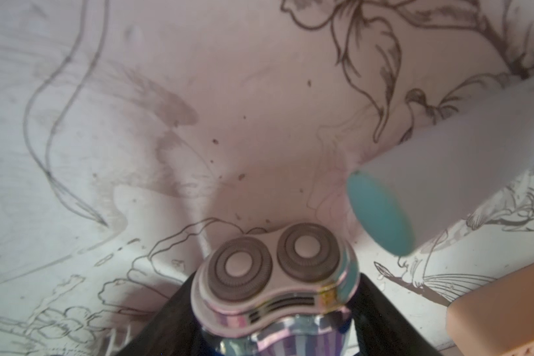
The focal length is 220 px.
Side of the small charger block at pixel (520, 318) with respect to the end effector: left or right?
Right.

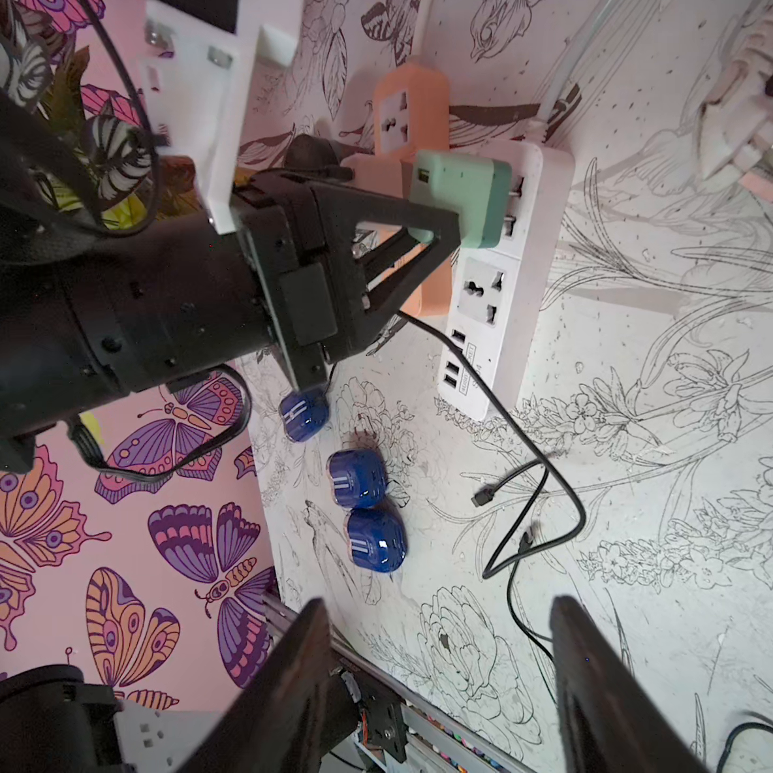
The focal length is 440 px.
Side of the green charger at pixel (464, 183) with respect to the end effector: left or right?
Right.

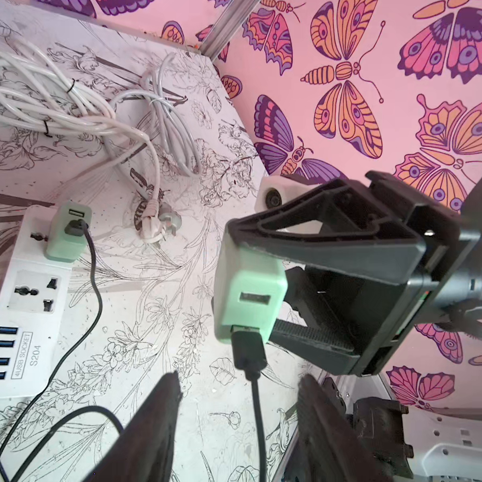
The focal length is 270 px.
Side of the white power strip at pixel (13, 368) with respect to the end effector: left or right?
Left.

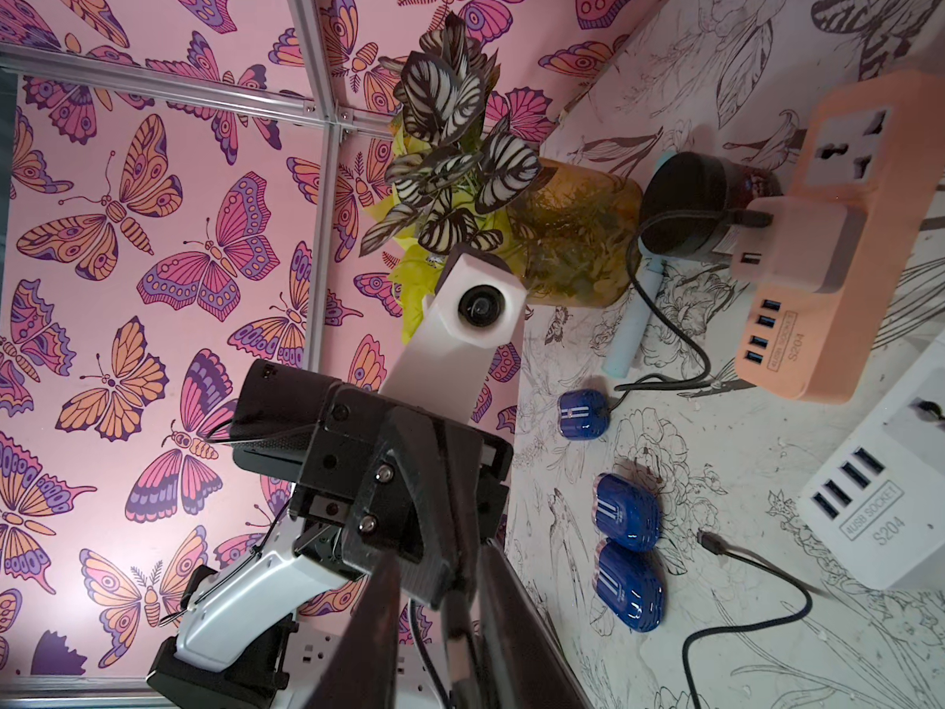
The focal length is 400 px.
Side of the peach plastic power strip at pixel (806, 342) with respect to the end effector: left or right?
Right.

